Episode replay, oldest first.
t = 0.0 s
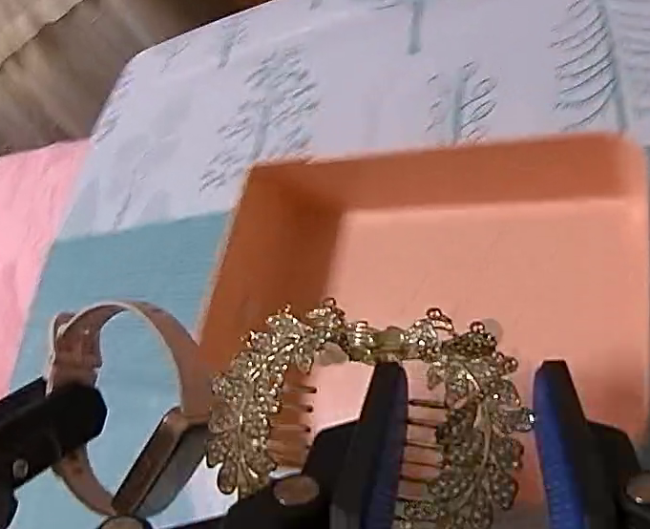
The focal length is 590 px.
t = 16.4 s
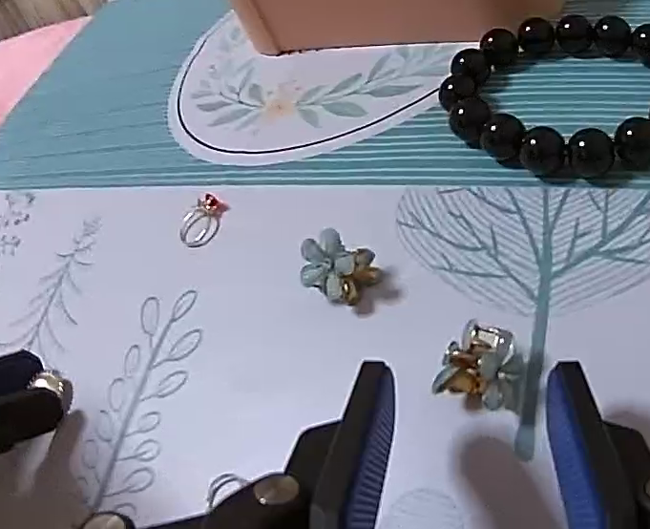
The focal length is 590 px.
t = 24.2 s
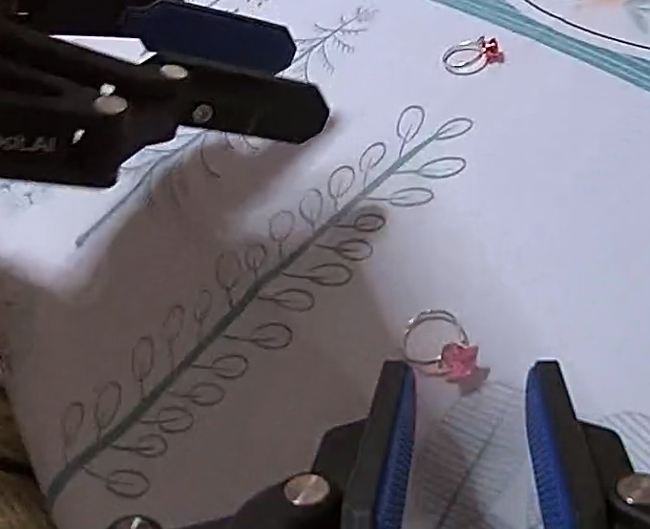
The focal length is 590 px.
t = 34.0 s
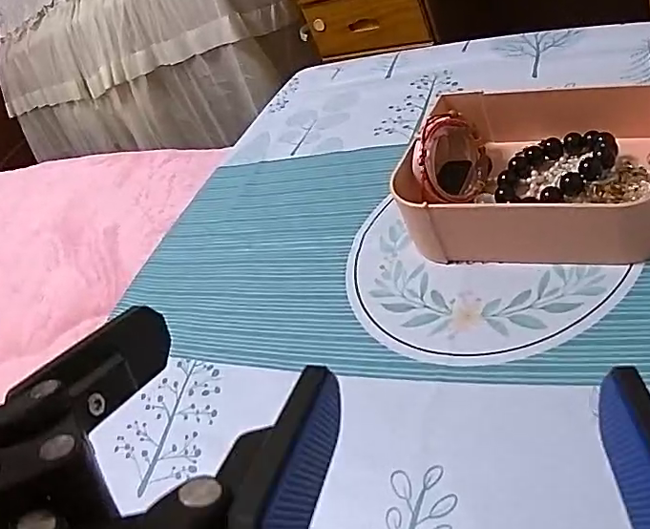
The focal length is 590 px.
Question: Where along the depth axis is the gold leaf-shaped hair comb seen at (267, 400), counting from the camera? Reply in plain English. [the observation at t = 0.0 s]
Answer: Maybe 13.1 cm.

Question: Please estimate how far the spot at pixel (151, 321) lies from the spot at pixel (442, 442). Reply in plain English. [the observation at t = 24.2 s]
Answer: It comes to 10.3 cm.

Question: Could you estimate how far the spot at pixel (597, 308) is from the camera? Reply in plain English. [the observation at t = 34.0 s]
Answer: It's roughly 29.3 cm from the lens.

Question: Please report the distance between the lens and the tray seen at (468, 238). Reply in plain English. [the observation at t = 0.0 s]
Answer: 24.8 cm.

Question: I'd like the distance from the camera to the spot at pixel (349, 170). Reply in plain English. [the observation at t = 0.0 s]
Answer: Close to 25.2 cm.

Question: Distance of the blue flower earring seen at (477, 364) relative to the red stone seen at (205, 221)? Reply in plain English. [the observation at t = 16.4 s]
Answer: Approximately 13.4 cm.

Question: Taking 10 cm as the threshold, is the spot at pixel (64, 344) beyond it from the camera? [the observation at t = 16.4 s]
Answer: yes

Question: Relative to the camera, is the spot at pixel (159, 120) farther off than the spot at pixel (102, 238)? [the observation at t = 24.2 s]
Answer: no

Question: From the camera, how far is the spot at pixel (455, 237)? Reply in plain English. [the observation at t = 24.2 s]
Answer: Around 16.6 cm.

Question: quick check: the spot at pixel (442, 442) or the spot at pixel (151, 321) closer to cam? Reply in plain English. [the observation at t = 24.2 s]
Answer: It looks like the spot at pixel (442, 442) is nearer.

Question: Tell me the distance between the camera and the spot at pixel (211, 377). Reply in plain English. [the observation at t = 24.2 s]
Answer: I'd estimate 16.7 cm.

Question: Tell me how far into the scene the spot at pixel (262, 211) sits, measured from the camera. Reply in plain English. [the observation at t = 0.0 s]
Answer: The depth is 27.5 cm.

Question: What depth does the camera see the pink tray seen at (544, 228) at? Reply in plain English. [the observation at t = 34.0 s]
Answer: 31.2 cm or so.

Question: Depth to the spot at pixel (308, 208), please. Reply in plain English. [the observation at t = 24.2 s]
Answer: Somewhere near 19.1 cm.

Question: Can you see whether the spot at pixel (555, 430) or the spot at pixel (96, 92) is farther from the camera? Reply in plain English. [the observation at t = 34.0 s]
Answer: the spot at pixel (96, 92)

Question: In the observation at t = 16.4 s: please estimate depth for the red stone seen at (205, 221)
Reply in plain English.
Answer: Approximately 23.3 cm.

